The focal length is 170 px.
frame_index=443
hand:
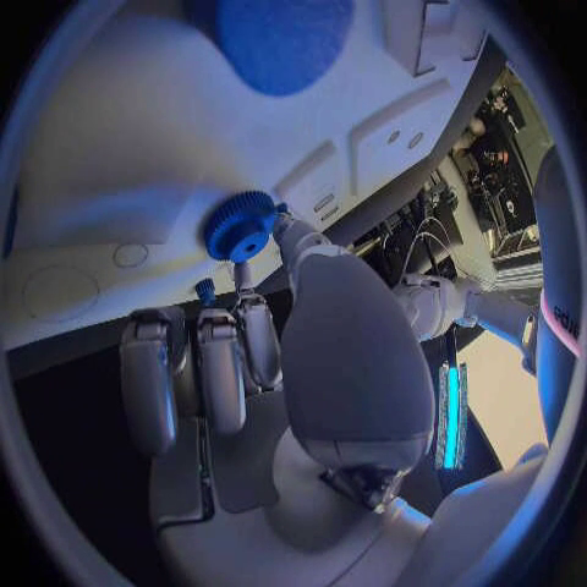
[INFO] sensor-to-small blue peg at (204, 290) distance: 17.2 centimeters
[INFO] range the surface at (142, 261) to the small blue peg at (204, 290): 8.7 centimeters
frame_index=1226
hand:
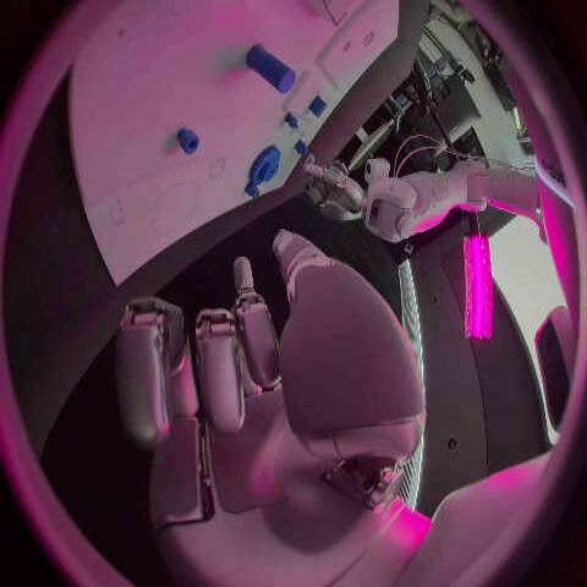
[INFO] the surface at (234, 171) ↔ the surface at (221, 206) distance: 5.7 centimeters
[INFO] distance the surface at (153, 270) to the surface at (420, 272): 257.0 centimeters
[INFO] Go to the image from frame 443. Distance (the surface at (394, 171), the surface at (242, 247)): 21.6 centimeters
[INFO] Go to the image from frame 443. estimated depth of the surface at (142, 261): 8.7 centimeters
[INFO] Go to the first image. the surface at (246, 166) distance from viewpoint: 8.3 centimeters
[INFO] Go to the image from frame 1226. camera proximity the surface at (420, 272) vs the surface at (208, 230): The surface at (208, 230)
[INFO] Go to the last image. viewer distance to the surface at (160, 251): 18.5 centimeters
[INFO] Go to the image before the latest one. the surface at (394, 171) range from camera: 17.6 centimeters
